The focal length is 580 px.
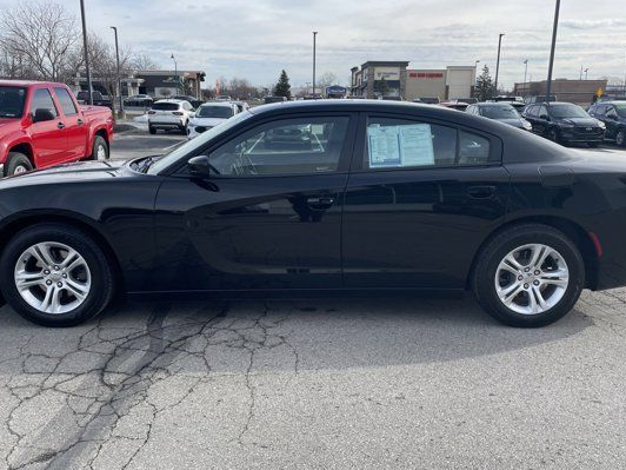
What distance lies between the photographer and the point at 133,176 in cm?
411

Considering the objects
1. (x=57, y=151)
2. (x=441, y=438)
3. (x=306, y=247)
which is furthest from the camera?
(x=57, y=151)

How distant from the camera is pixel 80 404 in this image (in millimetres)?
3101

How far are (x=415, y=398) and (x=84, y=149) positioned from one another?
9.08 metres

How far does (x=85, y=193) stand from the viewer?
3.98 meters

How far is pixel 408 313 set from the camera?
445 centimetres

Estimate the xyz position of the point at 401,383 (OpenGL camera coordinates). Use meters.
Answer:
(0.52, -0.87, -3.37)

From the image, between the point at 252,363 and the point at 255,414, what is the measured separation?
58cm

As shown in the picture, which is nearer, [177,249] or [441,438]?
[441,438]

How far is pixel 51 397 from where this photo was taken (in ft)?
10.4

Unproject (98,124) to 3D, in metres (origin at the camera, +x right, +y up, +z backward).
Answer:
(-4.15, 2.14, -11.10)

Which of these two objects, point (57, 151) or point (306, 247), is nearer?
point (306, 247)

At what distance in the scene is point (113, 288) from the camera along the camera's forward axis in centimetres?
409

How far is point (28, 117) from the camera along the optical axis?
8672mm

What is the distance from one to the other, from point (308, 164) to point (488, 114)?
16.9 m

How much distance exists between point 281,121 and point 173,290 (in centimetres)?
142

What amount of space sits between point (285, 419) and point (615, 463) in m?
1.57

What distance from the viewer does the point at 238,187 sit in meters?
3.95

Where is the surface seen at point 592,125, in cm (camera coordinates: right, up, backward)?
(954, 374, -1972)

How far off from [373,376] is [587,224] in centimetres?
193

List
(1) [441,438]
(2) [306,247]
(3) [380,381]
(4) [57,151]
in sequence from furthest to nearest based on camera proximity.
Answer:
(4) [57,151]
(2) [306,247]
(3) [380,381]
(1) [441,438]

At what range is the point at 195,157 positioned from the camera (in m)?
4.00

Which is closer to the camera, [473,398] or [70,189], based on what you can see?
[473,398]
